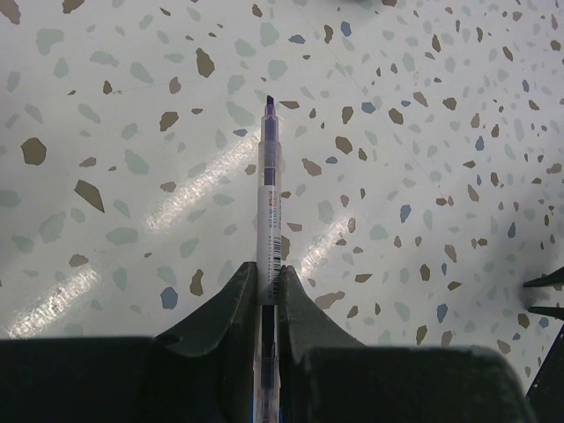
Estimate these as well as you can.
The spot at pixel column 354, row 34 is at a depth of 33.9 cm.
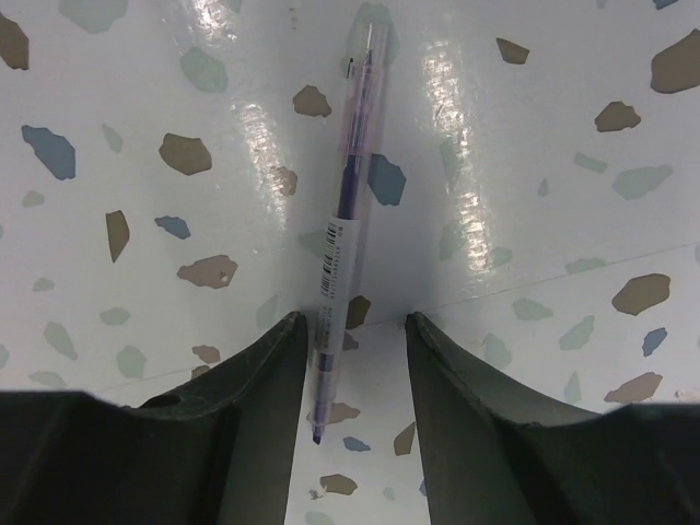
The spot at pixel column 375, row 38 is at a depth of 11.8 cm.
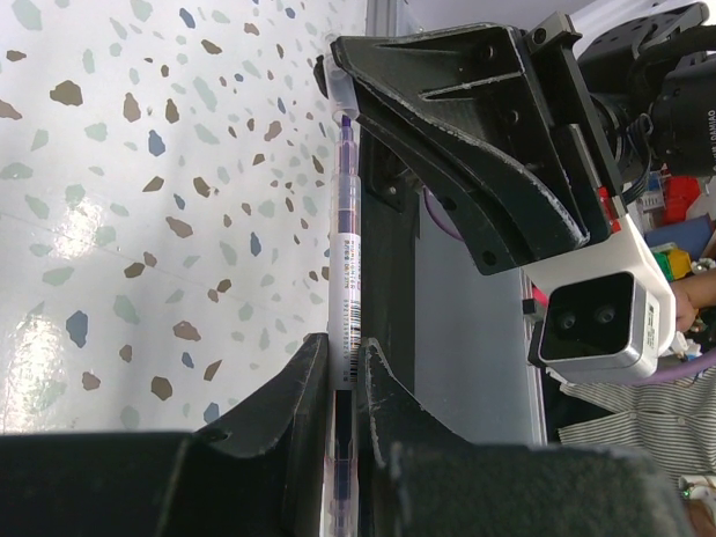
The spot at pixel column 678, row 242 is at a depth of 200.0 cm.
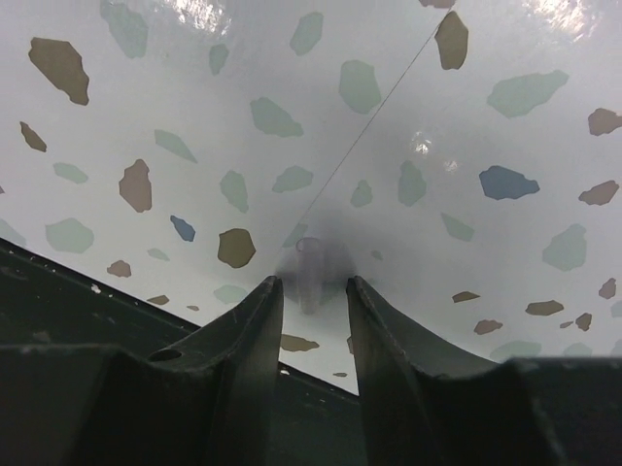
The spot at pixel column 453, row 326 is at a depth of 16.1 cm.
